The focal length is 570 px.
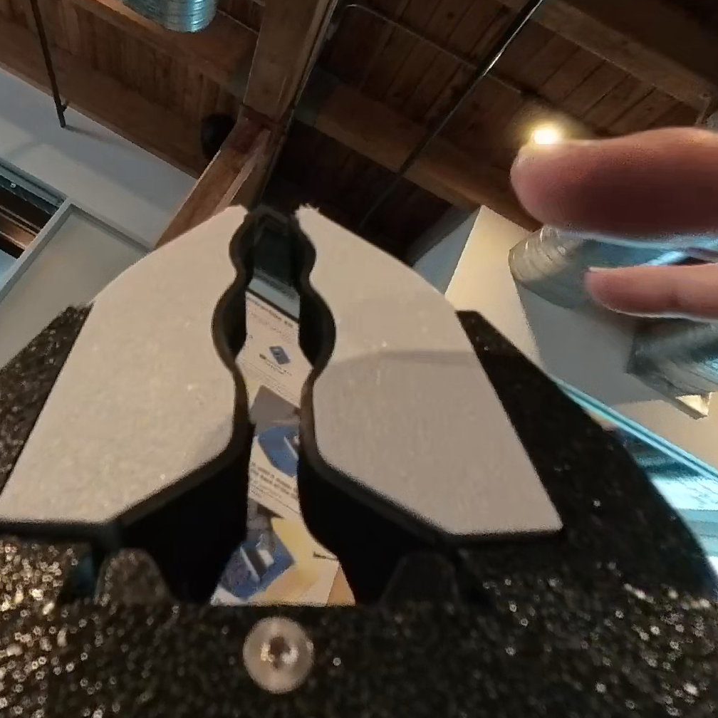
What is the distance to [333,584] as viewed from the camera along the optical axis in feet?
1.911

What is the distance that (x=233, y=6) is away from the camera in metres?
2.968

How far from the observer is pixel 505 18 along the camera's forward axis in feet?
8.368

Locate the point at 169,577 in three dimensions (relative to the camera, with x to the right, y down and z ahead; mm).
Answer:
(-25, 27, 75)

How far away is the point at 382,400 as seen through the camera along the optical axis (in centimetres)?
8.3

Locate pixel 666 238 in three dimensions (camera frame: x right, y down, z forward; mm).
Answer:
(44, -19, 91)

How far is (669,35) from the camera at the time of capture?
2228 mm

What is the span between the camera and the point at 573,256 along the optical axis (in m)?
2.938

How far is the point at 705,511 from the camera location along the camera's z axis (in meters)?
5.040

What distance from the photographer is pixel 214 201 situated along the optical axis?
278.4 centimetres

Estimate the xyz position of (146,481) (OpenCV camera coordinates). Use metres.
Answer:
(-0.026, 0.014, 0.069)

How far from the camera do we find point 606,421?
3466mm
